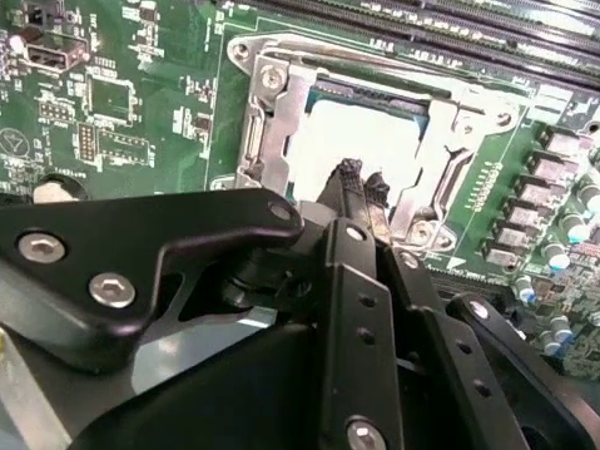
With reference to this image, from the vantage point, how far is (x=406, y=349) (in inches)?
3.89

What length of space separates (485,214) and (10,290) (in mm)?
172

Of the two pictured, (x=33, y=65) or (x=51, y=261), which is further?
(x=33, y=65)

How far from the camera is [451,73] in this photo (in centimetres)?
16.4

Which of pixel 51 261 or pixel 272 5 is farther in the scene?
pixel 272 5

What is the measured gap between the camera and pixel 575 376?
0.244 meters

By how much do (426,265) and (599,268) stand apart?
0.238ft

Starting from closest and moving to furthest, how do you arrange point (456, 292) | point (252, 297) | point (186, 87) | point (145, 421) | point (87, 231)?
point (145, 421) < point (87, 231) < point (252, 297) < point (186, 87) < point (456, 292)

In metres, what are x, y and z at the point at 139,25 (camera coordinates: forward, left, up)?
(0.169, 0.054, 0.067)

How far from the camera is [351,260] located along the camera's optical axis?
10.8 cm

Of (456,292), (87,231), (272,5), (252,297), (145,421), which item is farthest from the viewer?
(456,292)

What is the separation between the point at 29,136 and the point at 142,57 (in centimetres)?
6.1

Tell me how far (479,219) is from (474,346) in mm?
115

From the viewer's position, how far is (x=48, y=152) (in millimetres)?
202

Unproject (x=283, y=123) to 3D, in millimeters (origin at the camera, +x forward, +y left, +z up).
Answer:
(176, 6, 36)

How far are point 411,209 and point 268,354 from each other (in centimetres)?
12.4

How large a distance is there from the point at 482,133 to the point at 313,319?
0.113 m

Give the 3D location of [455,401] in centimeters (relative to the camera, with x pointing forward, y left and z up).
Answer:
(7.7, -2.4, -2.8)

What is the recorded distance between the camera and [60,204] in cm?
8.3

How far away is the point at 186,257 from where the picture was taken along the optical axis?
90mm

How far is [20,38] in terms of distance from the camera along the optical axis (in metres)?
0.164

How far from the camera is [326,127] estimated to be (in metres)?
0.174

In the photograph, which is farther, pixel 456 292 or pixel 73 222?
pixel 456 292
